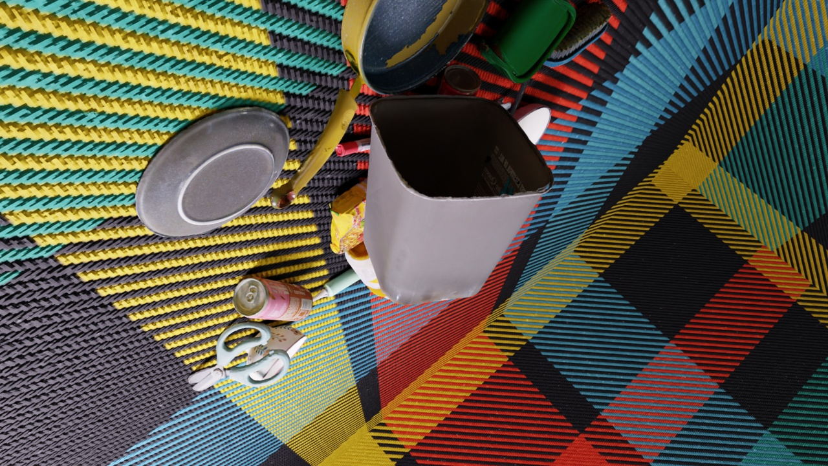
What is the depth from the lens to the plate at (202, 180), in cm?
62.3
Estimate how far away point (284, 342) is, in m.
0.97
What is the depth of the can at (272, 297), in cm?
88.7
